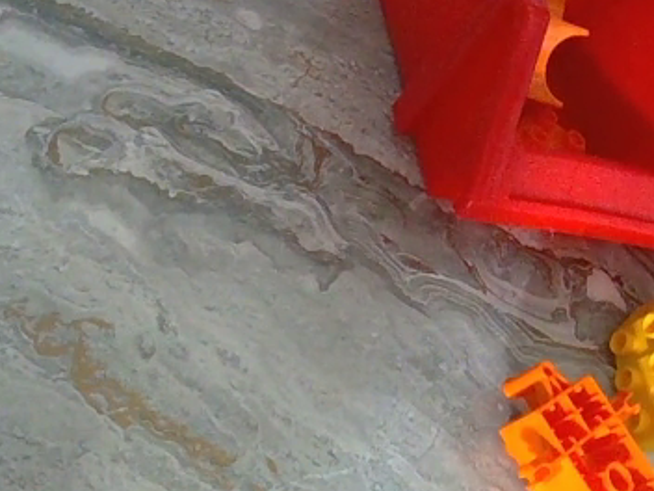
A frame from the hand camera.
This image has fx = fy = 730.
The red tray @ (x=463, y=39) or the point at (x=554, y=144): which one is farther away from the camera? The point at (x=554, y=144)
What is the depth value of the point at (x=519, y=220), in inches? 9.9 inches
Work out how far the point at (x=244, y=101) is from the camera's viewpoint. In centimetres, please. 26.4 centimetres
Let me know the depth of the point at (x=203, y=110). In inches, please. 9.9 inches
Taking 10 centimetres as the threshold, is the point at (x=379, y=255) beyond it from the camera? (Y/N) Y
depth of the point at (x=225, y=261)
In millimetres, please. 224 millimetres
